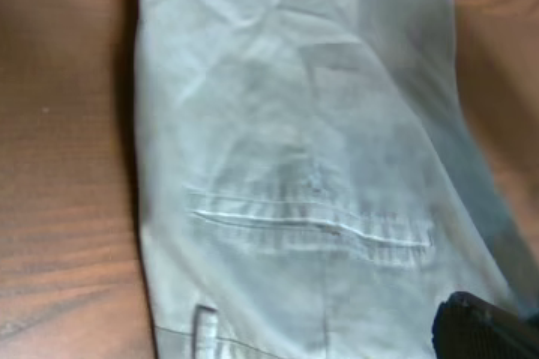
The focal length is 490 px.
Q1. Should the jaws be shifted right to match up with the pale cloth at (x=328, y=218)? (yes/no)
A1. Yes.

Q2. how far forward along the approach axis is the pale cloth relative to the finger tips
A2. 19.7 cm.

